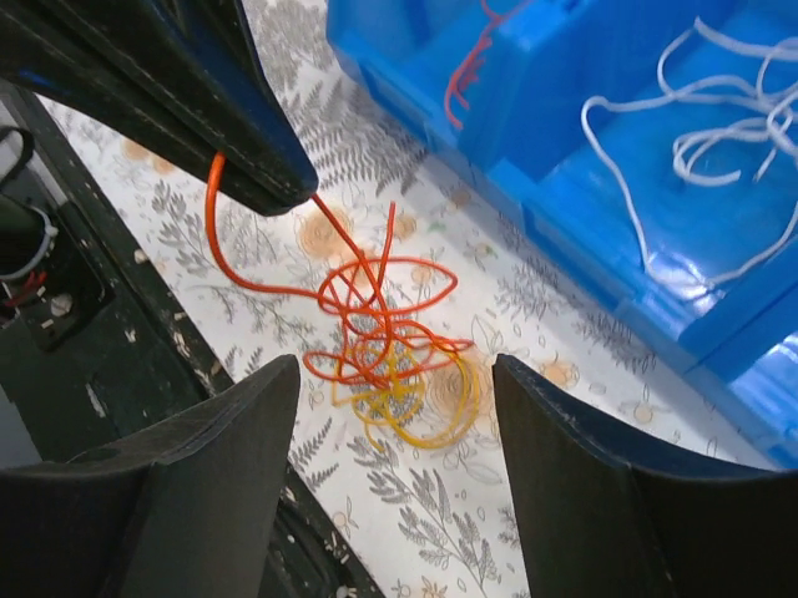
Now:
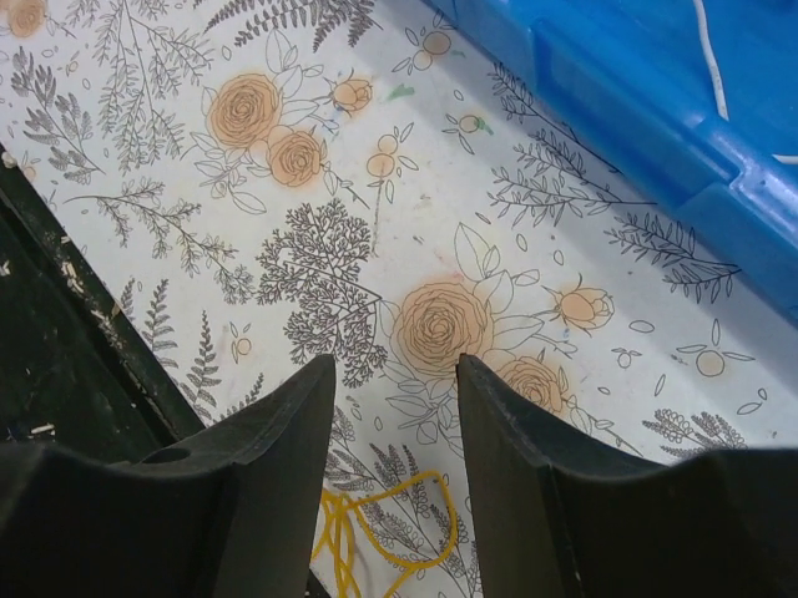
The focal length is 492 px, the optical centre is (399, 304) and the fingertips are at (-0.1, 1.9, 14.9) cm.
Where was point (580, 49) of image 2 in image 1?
[549, 217]
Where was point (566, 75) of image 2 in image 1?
[543, 228]
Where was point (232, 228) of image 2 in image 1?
[313, 313]
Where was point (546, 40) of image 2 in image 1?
[530, 209]
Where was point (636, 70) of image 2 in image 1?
[581, 232]
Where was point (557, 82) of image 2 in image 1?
[539, 231]
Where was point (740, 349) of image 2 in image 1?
[661, 404]
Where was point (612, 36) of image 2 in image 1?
[568, 211]
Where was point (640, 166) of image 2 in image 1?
[589, 285]
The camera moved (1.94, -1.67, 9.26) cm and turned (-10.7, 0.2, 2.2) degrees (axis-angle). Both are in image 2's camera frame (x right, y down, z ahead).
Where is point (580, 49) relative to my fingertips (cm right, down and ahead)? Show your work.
Match in image 1: (549, 217)
Lens distortion: small
Corrected for the turn = (549, 217) rotated by (10.7, -0.2, -2.2) degrees = (550, 112)
Parallax in y = 112 − 49 = 63 px
Pixels from centre = 112 − 304 = -192 px
Depth = (focal length × move down − pixels from centre × move ahead) / parallax = (492 × (-1.67) − (-192) × 9.26) / 63 = (-821.64 − (-1777.92)) / 63 = 956.28 / 63 = 15.2 cm
Right of the camera ≈ 5.7 cm
Down from the camera ≈ -8.0 cm
Offset = (right, down, depth) − fingertips = (5.7, -8.0, 15.2) − (-0.1, 1.9, 14.9) = (5.8, -9.9, 0.3) cm
If I closed now, would that point be between the fingertips? no
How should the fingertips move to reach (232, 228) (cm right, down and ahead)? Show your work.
Match in image 1: (313, 313)
Lens distortion: small
Corrected for the turn = (313, 313) rotated by (10.7, -0.2, -2.2) degrees = (309, 224)
Parallax in x = 309 − 232 = 77 px
Pixels from centre = 309 − 399 = -90 px
Depth = (focal length × move right − pixels from centre × move ahead) / parallax = (492 × 1.94 − (-90) × 9.26) / 77 = (954.48 − (-833.4)) / 77 = 1787.88 / 77 = 23.2 cm
Right of the camera = (x − centre x) × depth / focal length = (232 − 399) × 23.2 / 492 = -7.9 cm
Down from the camera = (y − centre y) × depth / focal length = (228 − 304) × 23.2 / 492 = -3.6 cm
Offset = (right, down, depth) − fingertips = (-7.9, -3.6, 23.2) − (-0.1, 1.9, 14.9) = (-7.8, -5.5, 8.3) cm
If I closed now, would that point be between the fingertips? no
